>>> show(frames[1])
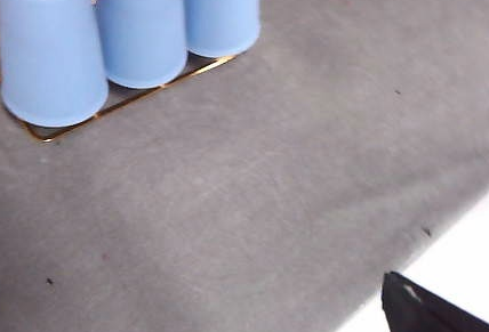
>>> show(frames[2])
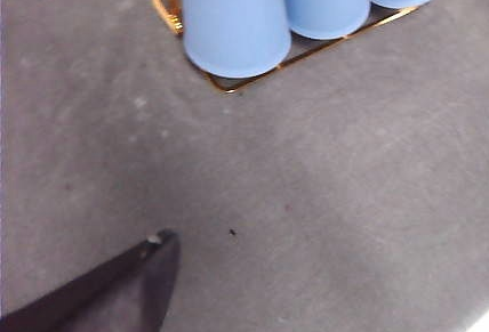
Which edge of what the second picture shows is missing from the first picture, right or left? Left
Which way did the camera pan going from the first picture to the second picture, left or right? Left
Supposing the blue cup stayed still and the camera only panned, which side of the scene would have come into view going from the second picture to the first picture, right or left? Right
